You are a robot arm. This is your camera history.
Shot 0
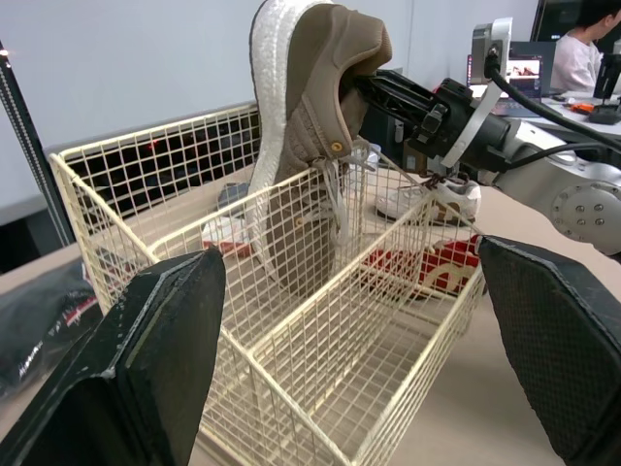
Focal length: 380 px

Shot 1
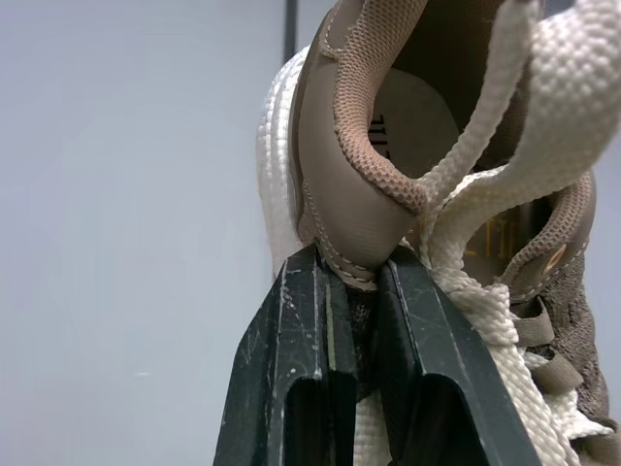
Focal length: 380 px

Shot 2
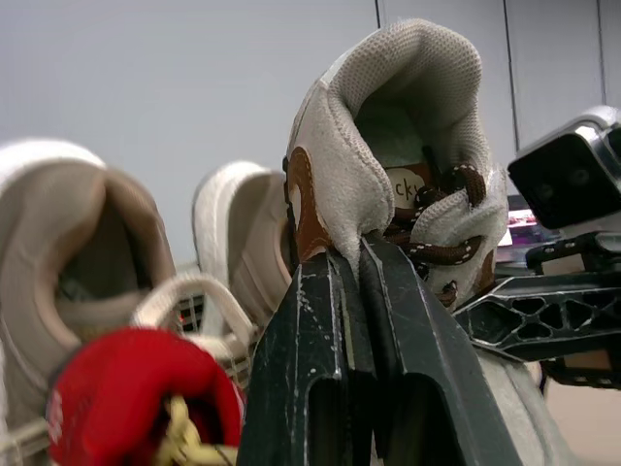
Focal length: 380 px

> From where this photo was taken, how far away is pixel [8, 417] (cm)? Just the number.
15.6
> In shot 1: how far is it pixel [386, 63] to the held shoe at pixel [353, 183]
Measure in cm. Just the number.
3.1
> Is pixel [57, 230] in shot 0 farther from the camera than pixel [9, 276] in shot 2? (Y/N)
Y
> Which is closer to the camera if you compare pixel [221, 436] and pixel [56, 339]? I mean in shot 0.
pixel [221, 436]
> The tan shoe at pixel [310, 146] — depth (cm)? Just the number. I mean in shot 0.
28.2
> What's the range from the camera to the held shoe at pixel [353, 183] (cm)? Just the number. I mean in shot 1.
7.3
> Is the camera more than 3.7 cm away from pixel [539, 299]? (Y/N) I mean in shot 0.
Y
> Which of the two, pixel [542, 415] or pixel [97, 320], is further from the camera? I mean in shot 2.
pixel [97, 320]
